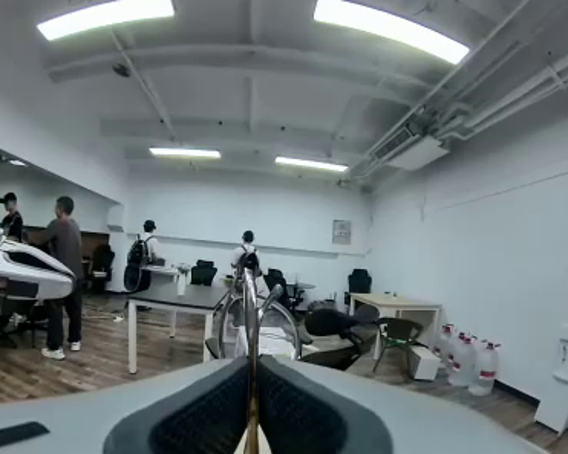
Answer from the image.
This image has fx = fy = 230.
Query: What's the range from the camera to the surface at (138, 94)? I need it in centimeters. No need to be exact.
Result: About 273 centimeters.
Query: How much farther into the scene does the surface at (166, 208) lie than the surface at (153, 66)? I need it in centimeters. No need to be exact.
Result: About 236 centimeters.
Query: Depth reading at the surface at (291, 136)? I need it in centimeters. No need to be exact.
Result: About 380 centimeters.
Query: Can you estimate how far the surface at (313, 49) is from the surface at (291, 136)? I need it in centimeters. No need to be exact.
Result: About 161 centimeters.
